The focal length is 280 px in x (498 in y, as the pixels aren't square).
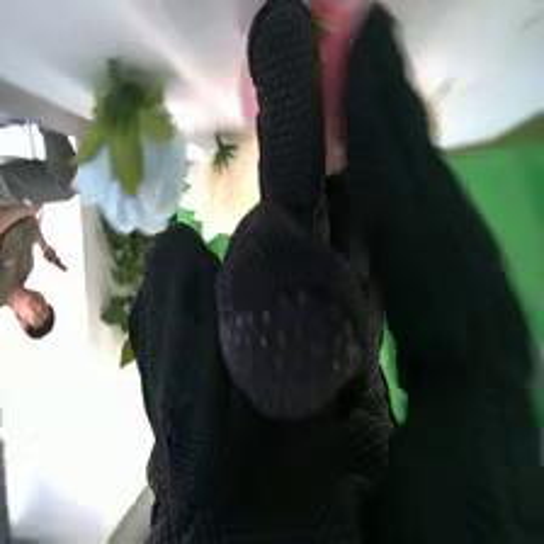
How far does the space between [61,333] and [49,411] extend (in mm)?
456

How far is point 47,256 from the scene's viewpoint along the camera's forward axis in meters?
2.232

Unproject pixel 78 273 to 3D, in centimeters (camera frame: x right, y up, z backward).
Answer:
(-178.6, -1.6, -248.1)

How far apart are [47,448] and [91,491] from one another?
18.91 inches

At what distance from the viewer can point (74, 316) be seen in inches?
98.58

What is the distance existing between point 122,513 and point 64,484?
55.1cm

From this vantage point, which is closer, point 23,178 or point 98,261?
point 23,178

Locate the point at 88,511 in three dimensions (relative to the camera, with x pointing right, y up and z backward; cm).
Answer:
(-178.5, -130.2, -260.6)

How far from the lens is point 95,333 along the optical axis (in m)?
2.540

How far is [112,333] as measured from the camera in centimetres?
269.6

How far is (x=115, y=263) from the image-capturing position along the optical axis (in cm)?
269.6

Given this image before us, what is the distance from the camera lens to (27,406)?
2587 mm

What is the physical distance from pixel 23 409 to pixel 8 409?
14.3 centimetres

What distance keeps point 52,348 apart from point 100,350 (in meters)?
0.426

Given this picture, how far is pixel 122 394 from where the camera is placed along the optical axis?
2774 mm

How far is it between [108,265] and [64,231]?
38.3 cm

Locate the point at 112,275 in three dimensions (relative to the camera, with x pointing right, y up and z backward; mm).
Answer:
(-1604, -31, -2702)

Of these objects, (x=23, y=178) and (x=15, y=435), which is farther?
(x=15, y=435)

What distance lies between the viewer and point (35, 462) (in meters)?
2.619

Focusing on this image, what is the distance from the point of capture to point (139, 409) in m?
2.951
